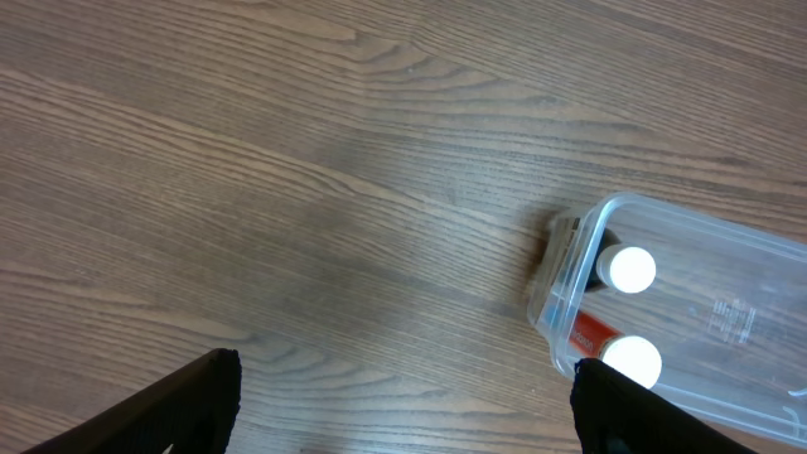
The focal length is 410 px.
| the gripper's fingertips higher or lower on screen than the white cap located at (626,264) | lower |
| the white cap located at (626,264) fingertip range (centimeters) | 21.4 |
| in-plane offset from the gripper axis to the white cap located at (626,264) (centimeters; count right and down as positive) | 13.9, 6.1 |
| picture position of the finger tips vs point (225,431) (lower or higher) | higher |
